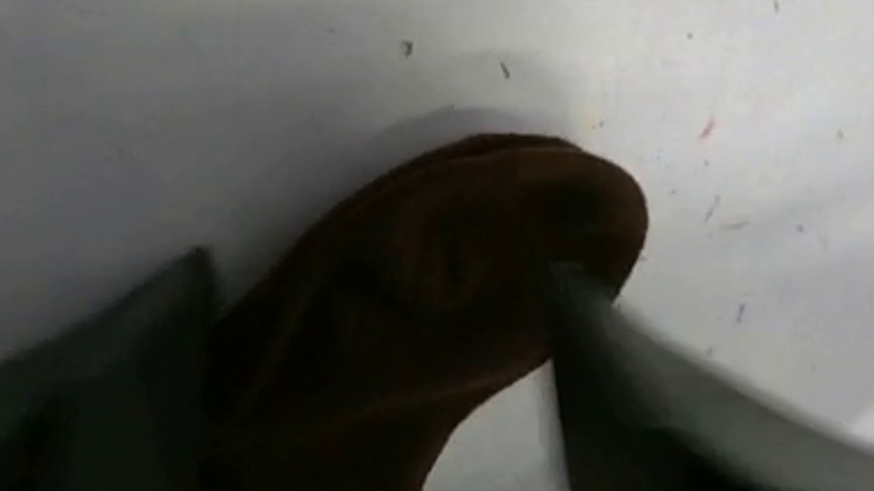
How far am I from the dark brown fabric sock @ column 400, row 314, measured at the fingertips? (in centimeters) About 2.0 cm.
